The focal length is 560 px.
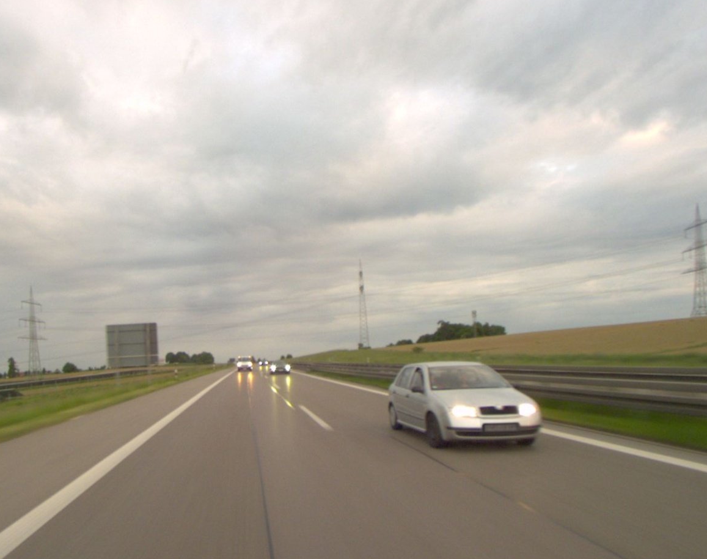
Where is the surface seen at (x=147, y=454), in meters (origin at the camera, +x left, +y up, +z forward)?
(3.70, -3.10, 9.18)

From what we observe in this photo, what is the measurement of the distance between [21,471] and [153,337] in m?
34.8

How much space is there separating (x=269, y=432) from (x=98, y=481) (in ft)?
18.1

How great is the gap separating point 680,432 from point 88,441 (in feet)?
37.2

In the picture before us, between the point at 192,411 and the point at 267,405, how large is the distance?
340 cm

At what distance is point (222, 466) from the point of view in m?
8.12

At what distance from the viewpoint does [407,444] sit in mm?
10476

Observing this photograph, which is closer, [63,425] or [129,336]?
[63,425]

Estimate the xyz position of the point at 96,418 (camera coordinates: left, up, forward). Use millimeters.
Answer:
(7849, -4149, 15472)

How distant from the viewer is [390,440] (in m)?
11.0

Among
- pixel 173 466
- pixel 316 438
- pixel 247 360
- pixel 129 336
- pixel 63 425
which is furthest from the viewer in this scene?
pixel 247 360

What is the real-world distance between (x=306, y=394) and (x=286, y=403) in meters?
5.22

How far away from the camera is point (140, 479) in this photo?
7.27 meters

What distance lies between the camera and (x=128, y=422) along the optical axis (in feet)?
46.6

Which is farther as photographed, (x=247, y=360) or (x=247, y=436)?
(x=247, y=360)

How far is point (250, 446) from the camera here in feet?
33.2

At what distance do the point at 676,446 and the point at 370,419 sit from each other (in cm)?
690

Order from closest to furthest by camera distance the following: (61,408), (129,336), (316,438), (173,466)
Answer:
(173,466)
(316,438)
(61,408)
(129,336)

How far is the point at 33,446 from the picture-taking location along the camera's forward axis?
10.1m

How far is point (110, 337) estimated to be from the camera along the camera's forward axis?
4023 centimetres

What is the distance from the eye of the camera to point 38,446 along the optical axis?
10.1 m

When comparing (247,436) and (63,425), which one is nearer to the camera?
(247,436)

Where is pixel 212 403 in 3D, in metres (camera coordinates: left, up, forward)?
(5.39, -4.65, 20.08)
